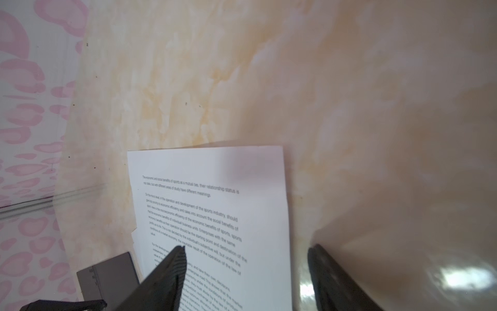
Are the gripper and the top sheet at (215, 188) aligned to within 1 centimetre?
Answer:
nope
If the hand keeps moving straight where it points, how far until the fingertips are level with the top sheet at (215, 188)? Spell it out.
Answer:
five centimetres
